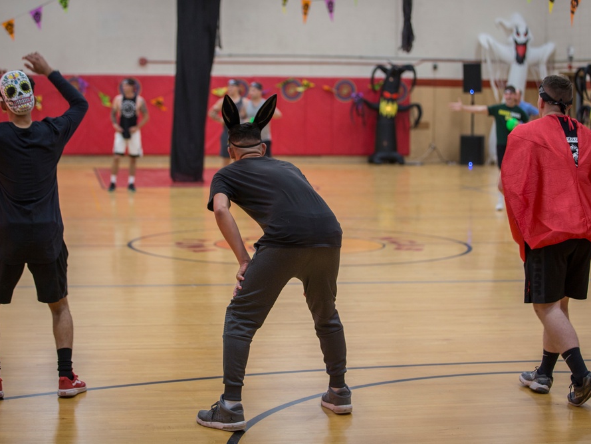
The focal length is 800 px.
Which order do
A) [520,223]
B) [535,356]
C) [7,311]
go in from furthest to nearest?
[7,311] > [535,356] > [520,223]

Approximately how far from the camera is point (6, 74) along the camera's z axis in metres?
3.96

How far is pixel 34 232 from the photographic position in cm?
392

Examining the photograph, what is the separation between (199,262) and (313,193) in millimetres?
4391

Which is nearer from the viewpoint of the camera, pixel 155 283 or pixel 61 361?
pixel 61 361

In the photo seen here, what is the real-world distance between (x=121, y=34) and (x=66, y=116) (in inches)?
702

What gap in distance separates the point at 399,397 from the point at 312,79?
18.7m

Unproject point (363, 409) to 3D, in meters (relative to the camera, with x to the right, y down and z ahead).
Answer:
(0.33, 0.92, 3.95)

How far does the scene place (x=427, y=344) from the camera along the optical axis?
16.8ft

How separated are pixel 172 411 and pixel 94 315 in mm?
2130

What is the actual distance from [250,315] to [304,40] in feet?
62.8

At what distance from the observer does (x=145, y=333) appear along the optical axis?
5.33m

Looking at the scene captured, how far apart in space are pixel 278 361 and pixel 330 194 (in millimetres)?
9865

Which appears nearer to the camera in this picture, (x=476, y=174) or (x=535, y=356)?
(x=535, y=356)

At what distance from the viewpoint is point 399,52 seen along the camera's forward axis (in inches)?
891

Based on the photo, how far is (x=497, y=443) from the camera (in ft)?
11.6

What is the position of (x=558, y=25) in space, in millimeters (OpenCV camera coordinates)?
(7341, -5469, 22462)

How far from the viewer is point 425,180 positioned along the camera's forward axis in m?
17.7

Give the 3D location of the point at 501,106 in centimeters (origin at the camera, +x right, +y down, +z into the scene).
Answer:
(288, -162, 1125)

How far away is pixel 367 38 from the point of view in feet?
73.6

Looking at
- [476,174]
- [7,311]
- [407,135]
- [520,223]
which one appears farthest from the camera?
[407,135]

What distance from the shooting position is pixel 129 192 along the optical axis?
14.0 meters

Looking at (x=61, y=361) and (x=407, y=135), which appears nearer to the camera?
(x=61, y=361)
